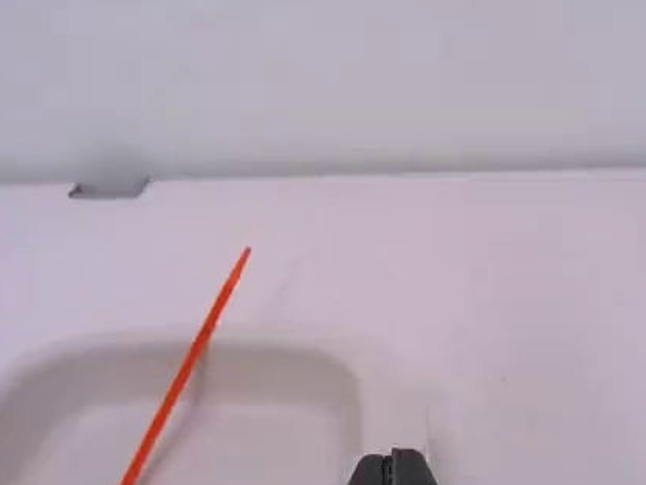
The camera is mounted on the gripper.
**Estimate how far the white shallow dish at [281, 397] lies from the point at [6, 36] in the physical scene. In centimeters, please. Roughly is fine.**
My estimate is 41 cm.

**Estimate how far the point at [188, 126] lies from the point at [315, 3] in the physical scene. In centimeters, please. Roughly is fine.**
My estimate is 16 cm.

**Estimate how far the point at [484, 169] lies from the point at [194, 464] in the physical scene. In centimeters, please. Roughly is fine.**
My estimate is 39 cm.

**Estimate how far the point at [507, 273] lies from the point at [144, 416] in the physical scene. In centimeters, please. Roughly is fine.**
My estimate is 25 cm.

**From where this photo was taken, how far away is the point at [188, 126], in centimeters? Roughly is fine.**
That's 58 cm.

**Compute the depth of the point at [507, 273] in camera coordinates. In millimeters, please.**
The point at [507, 273] sits about 420 mm away.

